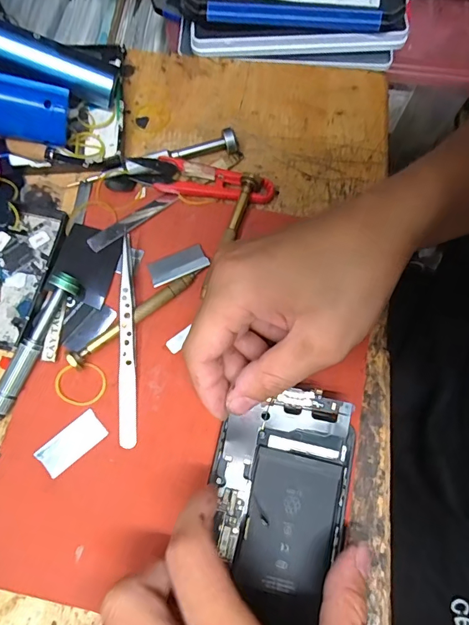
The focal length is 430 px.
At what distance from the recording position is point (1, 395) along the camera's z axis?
25.3 centimetres

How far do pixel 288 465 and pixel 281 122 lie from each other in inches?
9.65

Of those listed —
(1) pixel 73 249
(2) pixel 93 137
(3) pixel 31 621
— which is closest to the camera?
(3) pixel 31 621

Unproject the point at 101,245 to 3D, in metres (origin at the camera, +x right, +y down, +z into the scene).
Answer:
(-0.088, -0.044, 0.287)

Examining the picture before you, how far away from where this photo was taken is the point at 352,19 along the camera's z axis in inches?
13.22

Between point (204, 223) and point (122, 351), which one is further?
point (204, 223)

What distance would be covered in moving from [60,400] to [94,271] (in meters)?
0.084

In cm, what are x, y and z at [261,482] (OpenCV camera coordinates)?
(1.5, 9.6, 24.4)

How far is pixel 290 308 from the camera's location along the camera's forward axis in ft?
0.664

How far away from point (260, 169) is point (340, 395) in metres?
0.172

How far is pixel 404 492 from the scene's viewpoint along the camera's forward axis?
0.410 metres

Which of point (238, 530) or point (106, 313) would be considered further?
point (106, 313)

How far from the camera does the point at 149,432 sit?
0.257 m

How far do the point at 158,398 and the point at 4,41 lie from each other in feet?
0.833

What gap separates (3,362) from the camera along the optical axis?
0.272m

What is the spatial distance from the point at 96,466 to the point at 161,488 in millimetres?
40

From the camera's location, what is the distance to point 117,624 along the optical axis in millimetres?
187

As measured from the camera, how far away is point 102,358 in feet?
0.879

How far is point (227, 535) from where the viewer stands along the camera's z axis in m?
0.234

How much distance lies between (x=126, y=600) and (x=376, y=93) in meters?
0.367

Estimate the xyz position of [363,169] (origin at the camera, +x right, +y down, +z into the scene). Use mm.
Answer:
(95, -105, 317)

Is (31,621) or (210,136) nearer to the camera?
(31,621)

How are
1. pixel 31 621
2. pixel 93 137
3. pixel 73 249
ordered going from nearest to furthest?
1. pixel 31 621
2. pixel 73 249
3. pixel 93 137
